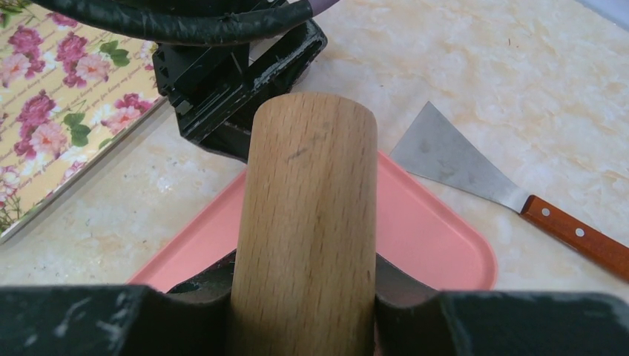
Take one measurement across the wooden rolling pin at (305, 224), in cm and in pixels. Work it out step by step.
True size ≈ 3.2 cm
Endpoints: (241, 223), (374, 226)
Size in pixels = √((374 − 241)² + (226 − 223)²) = 133 px
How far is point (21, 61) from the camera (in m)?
0.315
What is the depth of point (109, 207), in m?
0.281
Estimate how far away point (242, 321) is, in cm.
6.8
